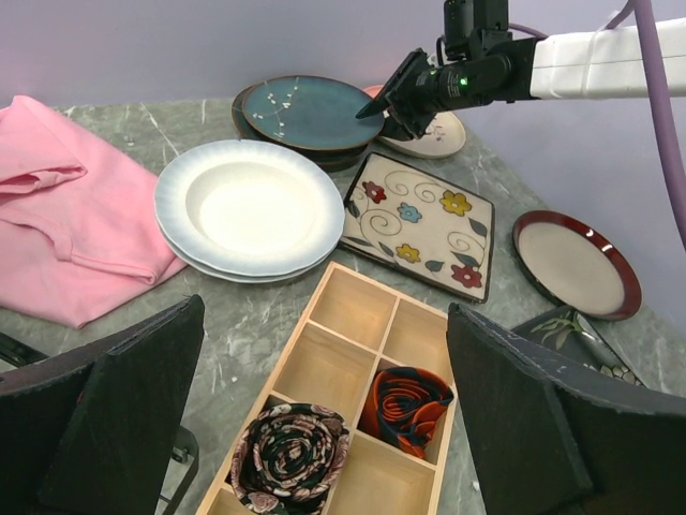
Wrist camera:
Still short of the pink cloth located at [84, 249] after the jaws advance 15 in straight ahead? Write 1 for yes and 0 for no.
0
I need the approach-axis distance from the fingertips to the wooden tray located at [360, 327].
154 mm
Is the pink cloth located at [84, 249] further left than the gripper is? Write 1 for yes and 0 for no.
1
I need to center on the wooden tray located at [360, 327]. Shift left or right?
Right
